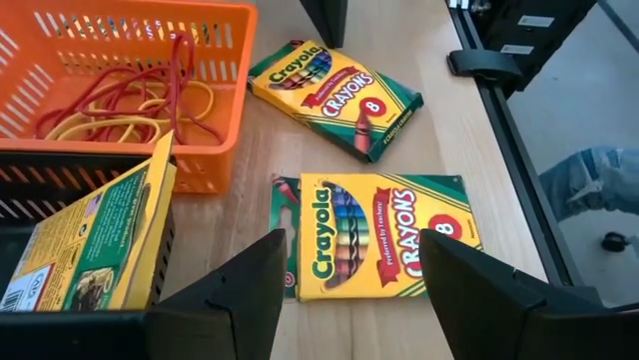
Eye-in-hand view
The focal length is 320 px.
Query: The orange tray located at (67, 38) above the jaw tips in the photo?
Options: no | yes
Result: yes
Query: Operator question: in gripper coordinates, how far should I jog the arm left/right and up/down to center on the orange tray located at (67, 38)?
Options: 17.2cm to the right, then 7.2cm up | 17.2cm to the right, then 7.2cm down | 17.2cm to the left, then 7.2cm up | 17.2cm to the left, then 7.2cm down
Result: 17.2cm to the left, then 7.2cm up
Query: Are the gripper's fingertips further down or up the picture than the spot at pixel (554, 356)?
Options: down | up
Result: up
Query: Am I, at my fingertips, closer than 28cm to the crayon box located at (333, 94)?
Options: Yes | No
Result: Yes
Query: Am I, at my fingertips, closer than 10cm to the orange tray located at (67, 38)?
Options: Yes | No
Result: No
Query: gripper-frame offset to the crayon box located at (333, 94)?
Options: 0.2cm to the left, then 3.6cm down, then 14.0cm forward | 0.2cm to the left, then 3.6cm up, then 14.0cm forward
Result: 0.2cm to the left, then 3.6cm up, then 14.0cm forward
